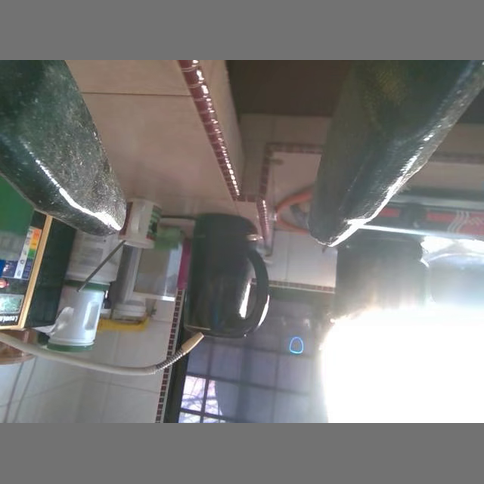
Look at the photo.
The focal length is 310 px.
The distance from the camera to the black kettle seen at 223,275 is 0.634 m.
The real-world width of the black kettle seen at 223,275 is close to 0.170 m.
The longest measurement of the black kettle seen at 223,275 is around 0.255 m.
